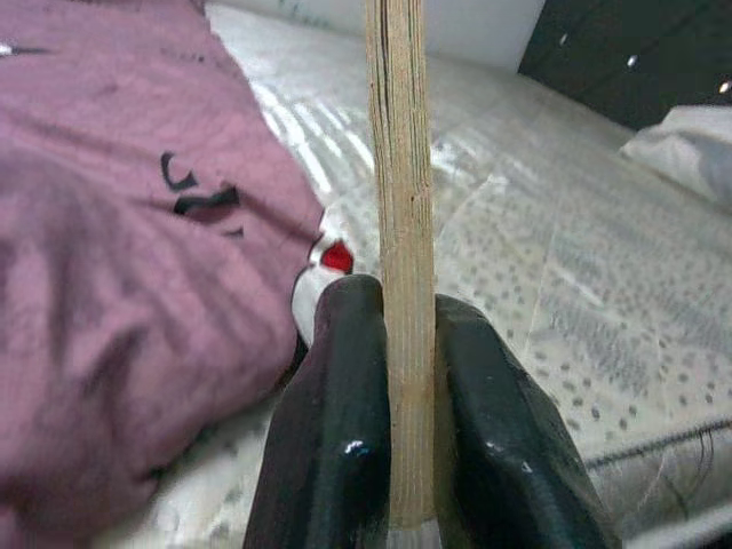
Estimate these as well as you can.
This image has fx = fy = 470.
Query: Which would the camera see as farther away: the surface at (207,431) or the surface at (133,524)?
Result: surface at (207,431)
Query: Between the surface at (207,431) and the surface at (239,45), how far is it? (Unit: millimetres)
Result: 844
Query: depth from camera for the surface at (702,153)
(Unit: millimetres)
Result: 869
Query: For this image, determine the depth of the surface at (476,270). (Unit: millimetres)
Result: 399
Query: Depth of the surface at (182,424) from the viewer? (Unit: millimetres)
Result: 181
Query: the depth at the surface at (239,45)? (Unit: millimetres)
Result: 869
